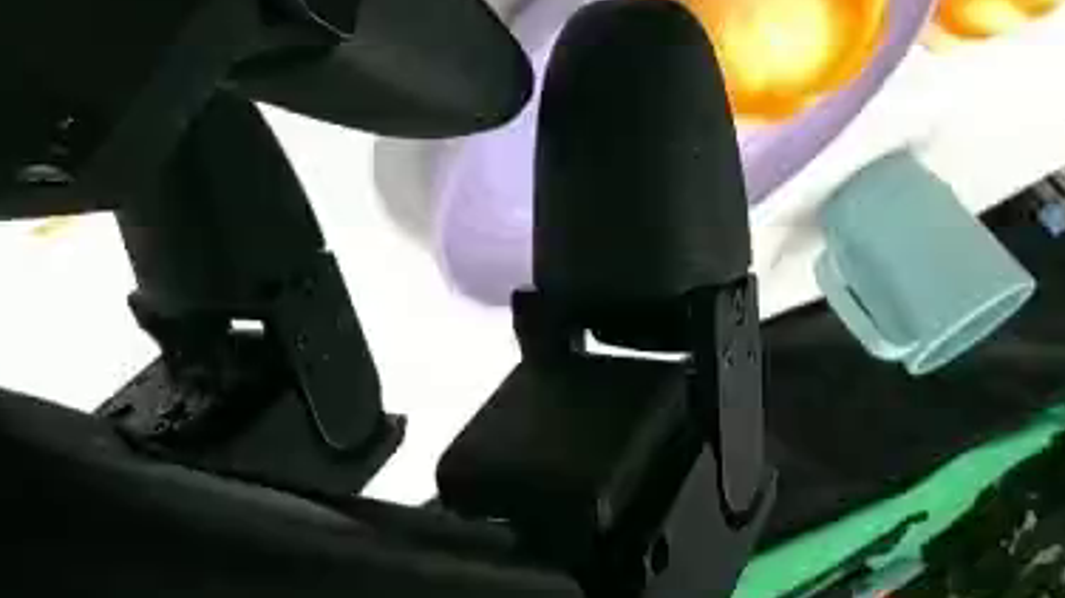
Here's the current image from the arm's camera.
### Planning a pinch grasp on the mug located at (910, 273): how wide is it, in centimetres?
Looks like 11.2 centimetres.

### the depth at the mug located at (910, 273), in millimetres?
The camera is 544 millimetres from the mug located at (910, 273).

